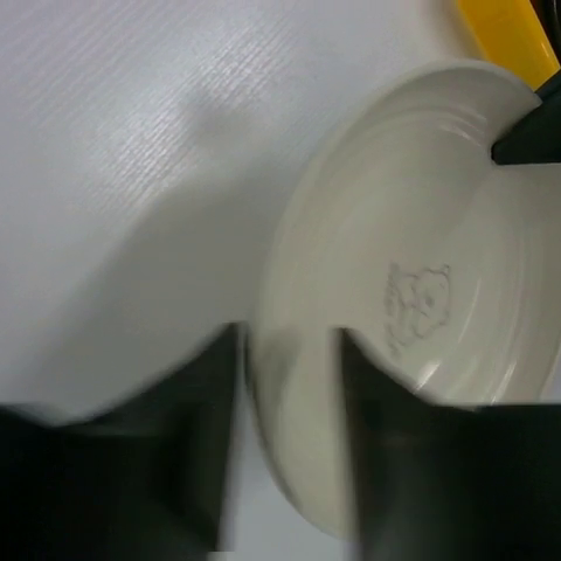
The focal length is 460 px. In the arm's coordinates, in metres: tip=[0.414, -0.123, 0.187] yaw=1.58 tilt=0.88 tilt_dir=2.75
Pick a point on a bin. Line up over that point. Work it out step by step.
Bin: at (507, 35)
Where the gripper would land: (190, 291)
Offset right in the image ≈ 0.256 m
Offset up in the image ≈ 0.202 m
Image right, in the arm's axes = (cos(yaw), sin(yaw)) = (cos(1.58), sin(1.58)) = (-0.009, 1.000)
Image up, in the arm's axes = (-sin(yaw), cos(yaw)) = (-1.000, -0.009)
Move = offset right × image right + offset up × image up = 0.256 × (-0.009, 1.000) + 0.202 × (-1.000, -0.009) = (-0.204, 0.254) m
New position = tip + move = (0.414, -0.123) + (-0.204, 0.254) = (0.210, 0.131) m
Length of the move = √((-0.204)² + 0.254²) = 0.326 m
Lined up before the move (within 0.02 m)? 0.326 ≥ 0.02, so no
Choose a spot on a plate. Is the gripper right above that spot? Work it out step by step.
Plate: at (436, 233)
Where the gripper would land: (190, 291)
Offset right in the image ≈ 0.086 m
Offset up in the image ≈ 0.035 m
Image right, in the arm's axes = (cos(yaw), sin(yaw)) = (cos(1.58), sin(1.58)) = (-0.009, 1.000)
Image up, in the arm's axes = (-sin(yaw), cos(yaw)) = (-1.000, -0.009)
Move = offset right × image right + offset up × image up = 0.086 × (-0.009, 1.000) + 0.035 × (-1.000, -0.009) = (-0.036, 0.086) m
New position = tip + move = (0.414, -0.123) + (-0.036, 0.086) = (0.378, -0.037) m
Length of the move = √((-0.036)² + 0.086²) = 0.093 m
Lined up (within 0.02 m)? 0.093 ≥ 0.02, so no
